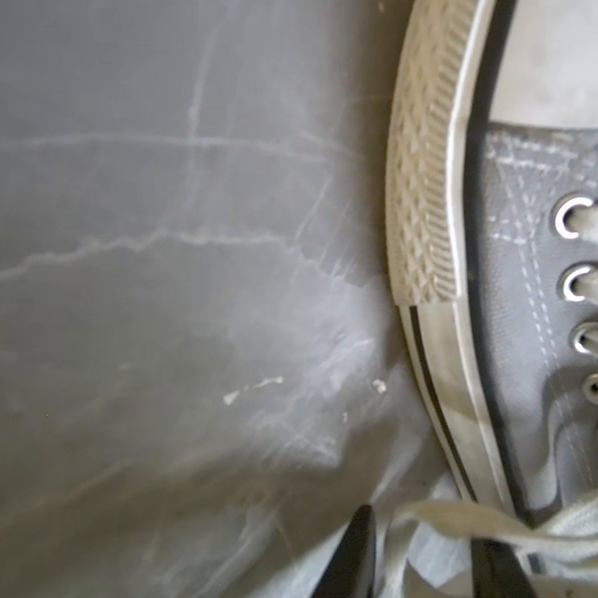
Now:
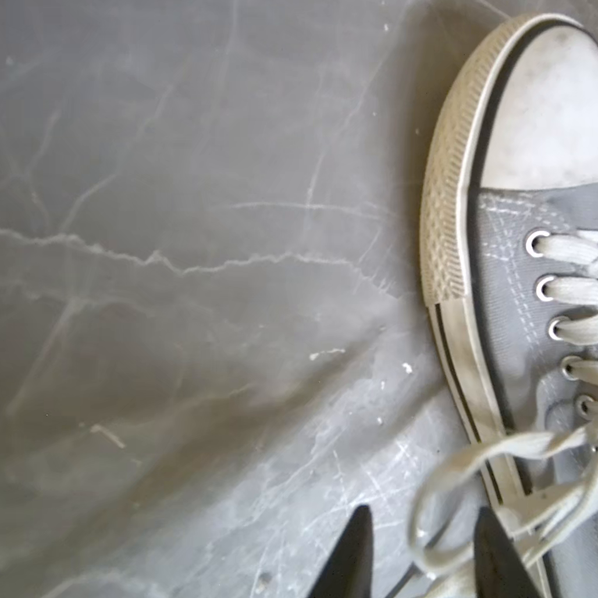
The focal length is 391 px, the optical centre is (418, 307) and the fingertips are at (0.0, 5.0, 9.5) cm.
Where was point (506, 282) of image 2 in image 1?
[520, 275]
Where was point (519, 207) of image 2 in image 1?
[550, 158]
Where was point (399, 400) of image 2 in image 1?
[369, 432]
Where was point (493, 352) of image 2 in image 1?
[496, 380]
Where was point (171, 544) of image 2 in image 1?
out of view
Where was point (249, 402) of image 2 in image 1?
[122, 493]
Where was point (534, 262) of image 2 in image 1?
[565, 245]
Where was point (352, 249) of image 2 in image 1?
[283, 216]
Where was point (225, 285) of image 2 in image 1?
[33, 303]
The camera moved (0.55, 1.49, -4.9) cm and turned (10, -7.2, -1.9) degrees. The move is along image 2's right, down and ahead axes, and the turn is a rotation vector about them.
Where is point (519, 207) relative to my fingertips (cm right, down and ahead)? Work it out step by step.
Same point in image 1: (550, 158)
Lens distortion: small
Corrected for the turn = (550, 158) rotated by (-10, 7.2, 1.9) degrees = (603, 232)
Parallax in x = 603 - 519 = 84 px
Pixels from centre = 603 - 418 = 185 px
Depth = (focal length × move right - pixels from centre × move ahead) / parallax = (391 × 0.55 - 185 × (-4.9)) / 84 = (215.05 - (-906.5)) / 84 = 1121.55 / 84 = 13.4 cm
Right of the camera ≈ 3.4 cm
Down from the camera ≈ -3.2 cm
From the fingertips = (right, down, depth) - fingertips = (3.4, -3.2, 13.4) - (0.0, 5.0, 9.5) = (3.4, -8.2, 3.9) cm
Between the fingers? no
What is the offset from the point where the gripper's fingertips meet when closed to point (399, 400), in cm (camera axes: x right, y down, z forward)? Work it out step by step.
Same point in image 1: (369, 432)
Lens distortion: small
Corrected for the turn = (369, 432) rotated by (-10, 7.2, 1.9) degrees = (411, 510)
Parallax in y = 510 - 400 = 110 px
Pixels from centre = 510 - 307 = 203 px
Depth = (focal length × move down - pixels from centre × move ahead) / parallax = (391 × 1.49 - 203 × (-4.9)) / 110 = (582.59 - (-994.7)) / 110 = 1577.29 / 110 = 14.3 cm
Right of the camera ≈ -0.7 cm
Down from the camera ≈ 3.2 cm
From the fingertips = (right, down, depth) - fingertips = (-0.7, 3.2, 14.3) - (0.0, 5.0, 9.5) = (-0.7, -1.8, 4.8) cm
Between the fingers? no
